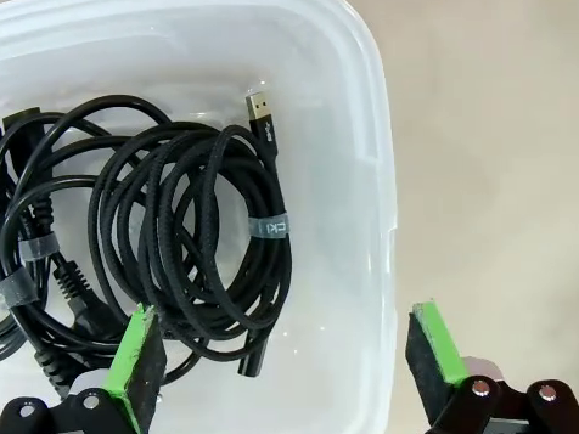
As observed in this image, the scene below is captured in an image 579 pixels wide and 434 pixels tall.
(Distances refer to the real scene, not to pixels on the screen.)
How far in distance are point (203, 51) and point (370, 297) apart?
131mm

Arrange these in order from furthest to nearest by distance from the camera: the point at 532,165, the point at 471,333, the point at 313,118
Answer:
the point at 471,333 > the point at 532,165 > the point at 313,118

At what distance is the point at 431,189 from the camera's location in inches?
10.84

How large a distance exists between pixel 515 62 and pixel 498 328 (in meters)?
0.204

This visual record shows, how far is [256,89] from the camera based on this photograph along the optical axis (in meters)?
0.223

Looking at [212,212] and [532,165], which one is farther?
[532,165]

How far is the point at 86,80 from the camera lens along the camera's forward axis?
0.670ft

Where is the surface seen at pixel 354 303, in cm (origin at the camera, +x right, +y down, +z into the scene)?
(2.6, 3.4, 17.1)

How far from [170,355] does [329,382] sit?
11.5 centimetres

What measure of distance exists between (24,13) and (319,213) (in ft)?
0.477

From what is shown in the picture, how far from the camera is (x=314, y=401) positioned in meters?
0.306

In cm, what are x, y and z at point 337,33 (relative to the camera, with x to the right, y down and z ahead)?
(1.5, -5.7, 12.9)

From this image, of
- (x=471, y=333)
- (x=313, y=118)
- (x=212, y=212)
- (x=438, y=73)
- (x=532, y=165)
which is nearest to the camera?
(x=313, y=118)

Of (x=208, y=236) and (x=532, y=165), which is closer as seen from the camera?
(x=208, y=236)

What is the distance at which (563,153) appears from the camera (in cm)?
28.7

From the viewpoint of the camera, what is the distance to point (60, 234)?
0.763 ft

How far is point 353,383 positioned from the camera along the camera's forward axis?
0.180 meters

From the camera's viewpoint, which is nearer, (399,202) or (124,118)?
(124,118)

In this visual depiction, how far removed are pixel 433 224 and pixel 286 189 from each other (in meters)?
0.109

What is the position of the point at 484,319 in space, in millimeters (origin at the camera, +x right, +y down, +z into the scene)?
(151, 80, 313)

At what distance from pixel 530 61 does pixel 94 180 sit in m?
0.284

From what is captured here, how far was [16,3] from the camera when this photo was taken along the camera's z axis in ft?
0.350

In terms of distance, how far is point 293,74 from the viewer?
0.621ft
